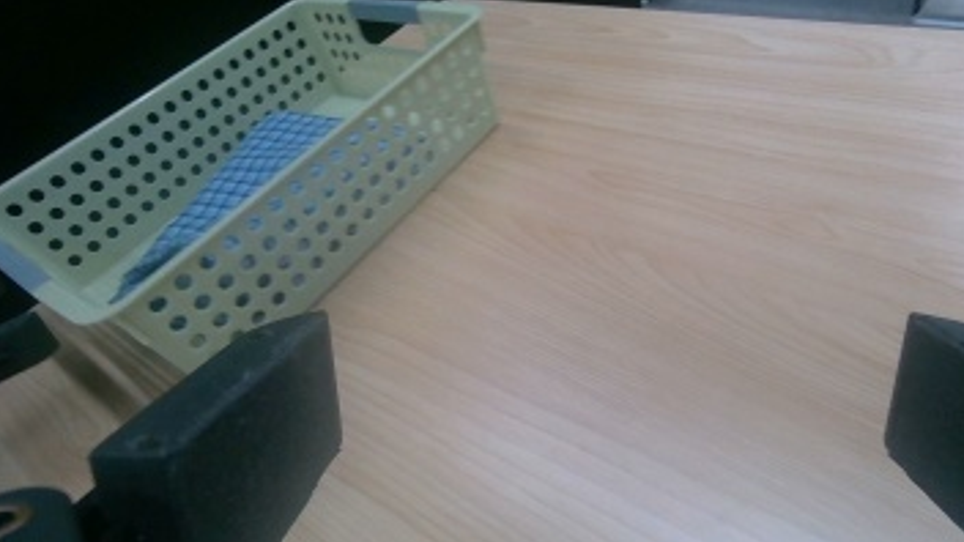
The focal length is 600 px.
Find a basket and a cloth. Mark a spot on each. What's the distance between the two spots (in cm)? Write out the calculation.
Basket: pixel (72, 220), depth ≈ 40.7 cm
Cloth: pixel (277, 140), depth ≈ 41.8 cm
Offset in the image plane ≈ 14.9 cm
Depth offset = 41.8 - 40.7 = 1.1 cm
Total distance = √(offset in the image plane² + depth offset²) = √(14.9² + 1.1²) = 14.9 cm
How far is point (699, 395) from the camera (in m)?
0.266
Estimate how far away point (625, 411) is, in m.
0.268
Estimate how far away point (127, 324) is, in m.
0.271
